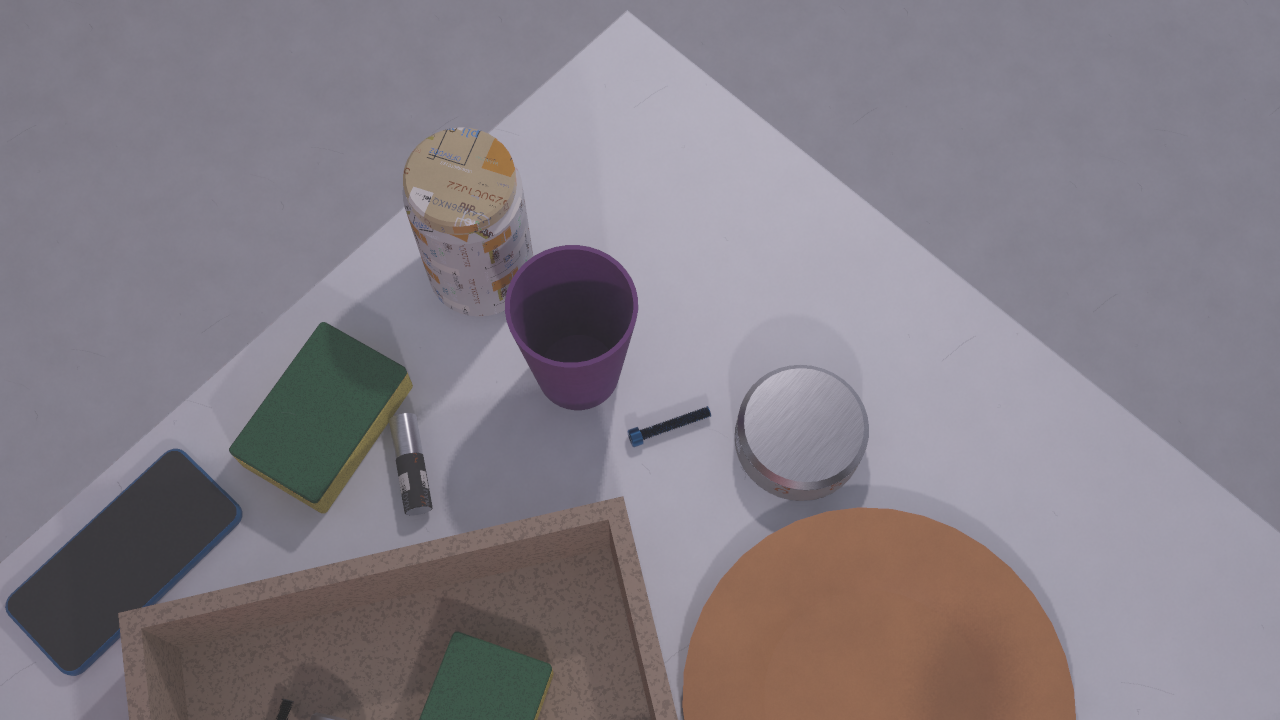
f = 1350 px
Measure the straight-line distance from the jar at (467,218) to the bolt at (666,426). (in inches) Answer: 7.8
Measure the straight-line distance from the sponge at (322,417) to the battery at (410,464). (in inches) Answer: 2.5
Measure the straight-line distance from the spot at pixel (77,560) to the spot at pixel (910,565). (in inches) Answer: 20.9
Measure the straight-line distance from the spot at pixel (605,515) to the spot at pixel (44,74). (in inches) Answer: 49.8
